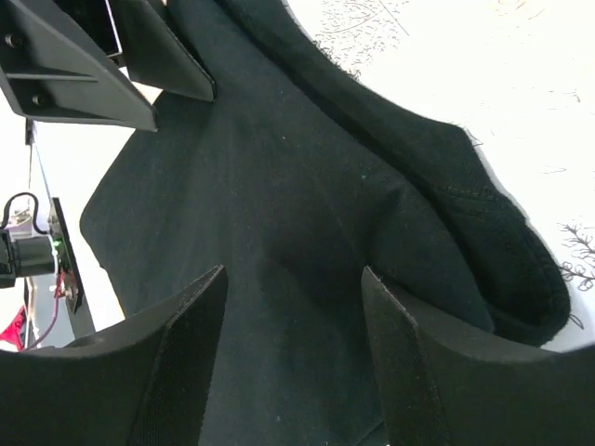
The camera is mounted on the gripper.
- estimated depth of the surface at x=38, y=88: 19.8 centimetres
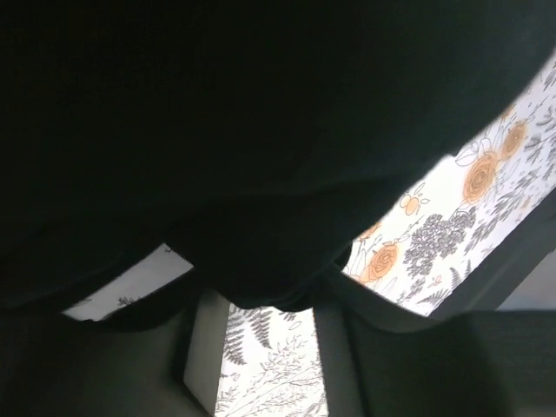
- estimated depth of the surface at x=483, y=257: 32.4 centimetres
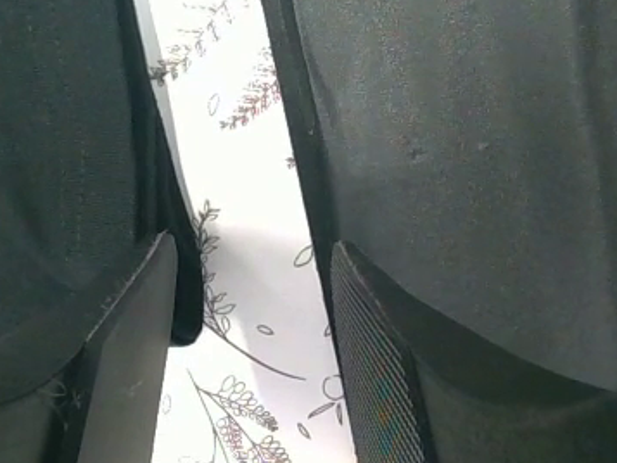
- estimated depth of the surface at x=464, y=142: 15.9 centimetres
